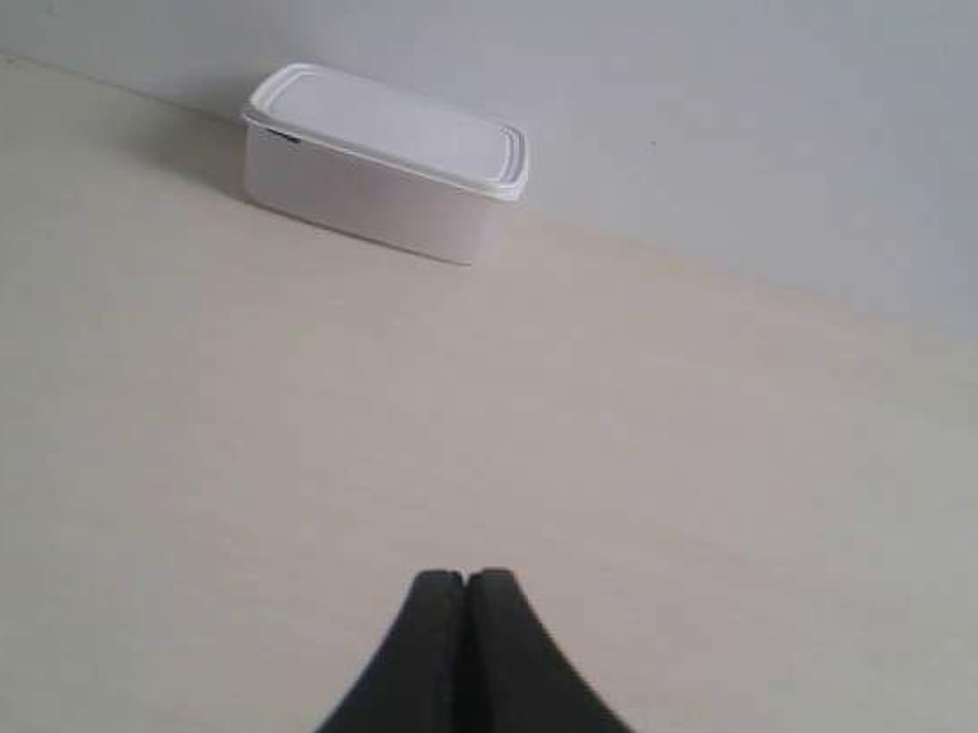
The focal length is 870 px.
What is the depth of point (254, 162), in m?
0.563
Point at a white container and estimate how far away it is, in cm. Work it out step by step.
Position in the image: (385, 163)
Opposite edges: (245, 121), (506, 204)
Size in pixels = √((506 − 245)² + (204 − 121)²) = 274 px
Actual size ≈ 17.1 cm
Depth = focal length × actual size / size in pixels = 870 × 17.1 / 274 = 54.3 cm
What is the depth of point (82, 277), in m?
0.460
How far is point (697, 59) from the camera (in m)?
0.587
